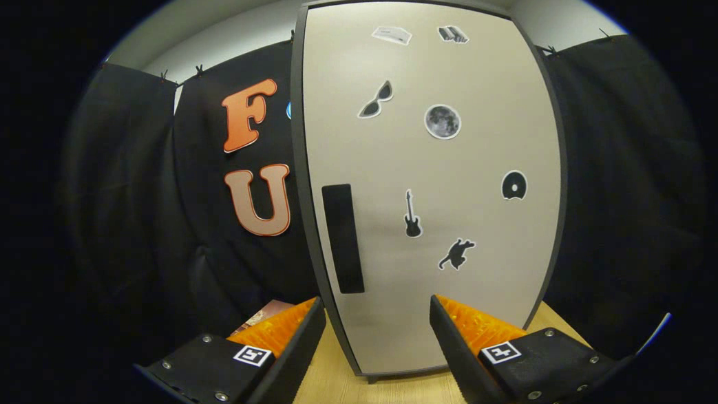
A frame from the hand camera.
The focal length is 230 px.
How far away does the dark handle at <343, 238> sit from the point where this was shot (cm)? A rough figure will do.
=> 26 cm
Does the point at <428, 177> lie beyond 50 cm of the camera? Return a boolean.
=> false
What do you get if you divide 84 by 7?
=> It's 12.
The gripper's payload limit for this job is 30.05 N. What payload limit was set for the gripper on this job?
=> The payload limit for this job is 30.05 N.
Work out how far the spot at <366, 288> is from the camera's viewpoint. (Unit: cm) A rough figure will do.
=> 28 cm
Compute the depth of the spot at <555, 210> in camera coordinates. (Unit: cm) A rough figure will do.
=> 24 cm
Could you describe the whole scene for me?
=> A tall beige cabinet door with a dark frame stands in the middle, decorated with stickers such as a guitar, sunglasses and a moon. Black fabric hangs on both sides, with the large letters F and U on the left. Two black gripper fingers with orange parts and square markers reach in from the bottom.
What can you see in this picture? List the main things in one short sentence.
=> I can see a beige cabinet with stickers, black curtains, the large letters F and U, a pale wood-look surface, and two gripper fingers with orange parts.
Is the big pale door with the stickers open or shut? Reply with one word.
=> Shut
